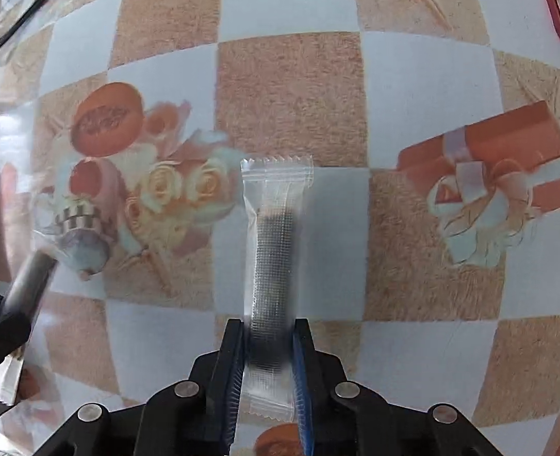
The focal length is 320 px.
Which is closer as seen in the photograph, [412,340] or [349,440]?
[349,440]

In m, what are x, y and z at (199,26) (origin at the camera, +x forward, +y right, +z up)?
(0.156, -0.045, 0.120)

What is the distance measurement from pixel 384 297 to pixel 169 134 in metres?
0.142

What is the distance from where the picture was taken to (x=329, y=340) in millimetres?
155

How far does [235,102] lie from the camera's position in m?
0.156

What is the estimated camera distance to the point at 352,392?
7.4cm

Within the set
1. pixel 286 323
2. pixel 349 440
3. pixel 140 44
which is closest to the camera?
pixel 349 440

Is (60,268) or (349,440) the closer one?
(349,440)

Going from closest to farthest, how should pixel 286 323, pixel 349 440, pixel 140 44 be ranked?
pixel 349 440, pixel 286 323, pixel 140 44

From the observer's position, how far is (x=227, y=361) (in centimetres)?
9.0

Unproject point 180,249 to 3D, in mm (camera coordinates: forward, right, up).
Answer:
(166, -54, -11)

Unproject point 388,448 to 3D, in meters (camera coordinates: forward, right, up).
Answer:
(0.052, 0.024, -0.046)

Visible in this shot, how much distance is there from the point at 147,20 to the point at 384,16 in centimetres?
14.5

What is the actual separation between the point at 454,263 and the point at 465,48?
0.116 metres

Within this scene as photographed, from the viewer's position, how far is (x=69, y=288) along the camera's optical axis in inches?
7.18

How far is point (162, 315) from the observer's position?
17.1 cm

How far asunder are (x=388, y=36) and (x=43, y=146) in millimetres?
237

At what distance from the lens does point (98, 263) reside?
17.6cm

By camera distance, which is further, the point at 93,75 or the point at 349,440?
the point at 93,75

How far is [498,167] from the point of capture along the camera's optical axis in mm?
133

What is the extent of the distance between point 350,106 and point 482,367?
0.158 metres

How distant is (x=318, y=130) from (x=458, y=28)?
0.346 feet

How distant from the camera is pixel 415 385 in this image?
0.148 meters
